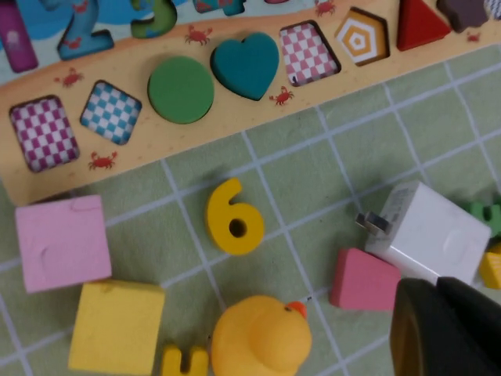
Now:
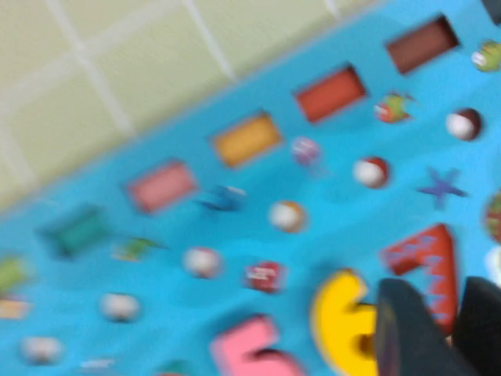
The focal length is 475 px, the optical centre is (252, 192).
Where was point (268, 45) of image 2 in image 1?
out of view
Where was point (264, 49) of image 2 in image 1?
out of view
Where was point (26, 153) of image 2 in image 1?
out of view
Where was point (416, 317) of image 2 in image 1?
on the gripper
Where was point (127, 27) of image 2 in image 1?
out of view
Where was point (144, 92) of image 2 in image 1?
out of view
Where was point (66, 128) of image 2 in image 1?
out of view
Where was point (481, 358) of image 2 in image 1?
on the gripper
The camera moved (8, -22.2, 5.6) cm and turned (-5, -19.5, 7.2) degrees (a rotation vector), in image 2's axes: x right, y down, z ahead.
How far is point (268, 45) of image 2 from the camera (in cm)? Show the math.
Match in image 1: out of view, so can't triangulate
Depth by eye ~ 23.6 cm
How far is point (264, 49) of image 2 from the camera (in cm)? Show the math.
Match in image 1: out of view, so can't triangulate
Depth by eye ~ 23.6 cm
